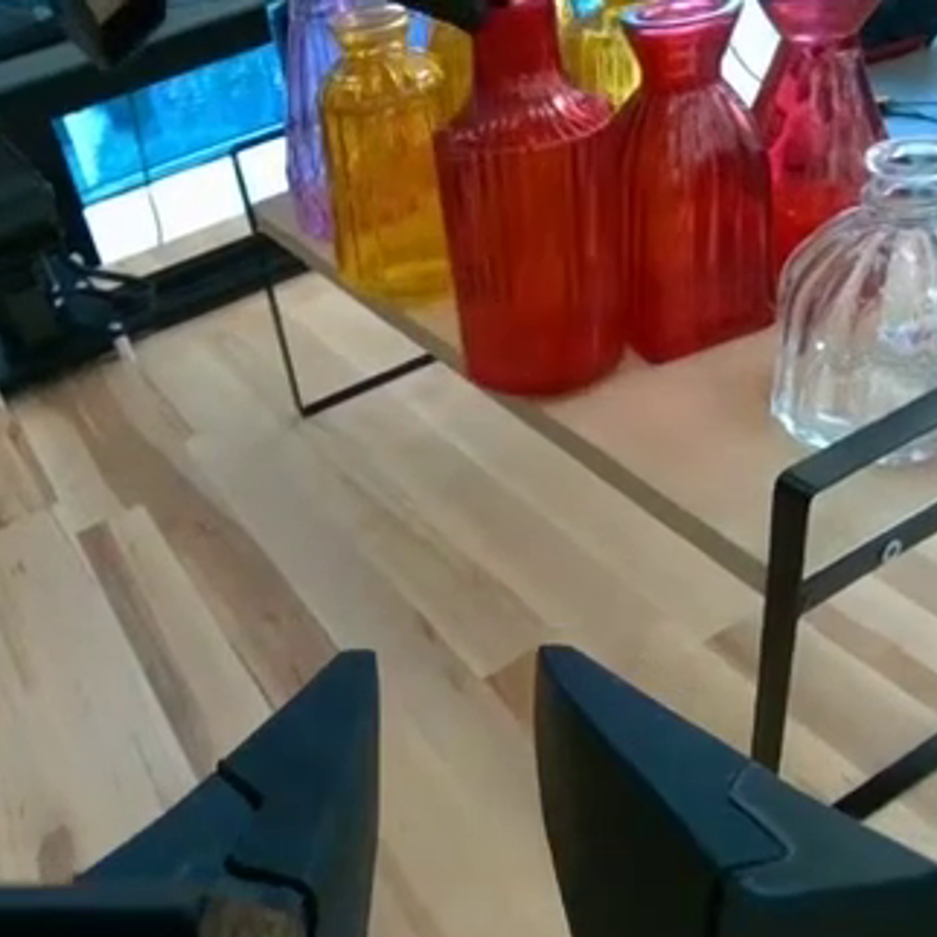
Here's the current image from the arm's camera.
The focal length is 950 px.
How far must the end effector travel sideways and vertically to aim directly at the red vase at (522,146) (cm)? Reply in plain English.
The in-plane displacement between the gripper axis and the red vase at (522,146) amounts to 3.8 cm to the right and 6.4 cm up.

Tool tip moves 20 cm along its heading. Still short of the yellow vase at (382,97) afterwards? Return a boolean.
true

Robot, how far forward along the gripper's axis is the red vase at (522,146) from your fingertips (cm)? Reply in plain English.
The along-axis distance from the fingertips to the red vase at (522,146) works out to 22.7 cm.

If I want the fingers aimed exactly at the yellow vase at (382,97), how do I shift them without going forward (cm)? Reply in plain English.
Depth aside, aligning with the yellow vase at (382,97) needs a move of 0.6 cm to the left and 8.4 cm up.

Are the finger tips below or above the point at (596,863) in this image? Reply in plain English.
In the image, the finger tips are above the point at (596,863).

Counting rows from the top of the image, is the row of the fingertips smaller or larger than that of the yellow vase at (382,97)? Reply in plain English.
The row number is larger for the fingertips.

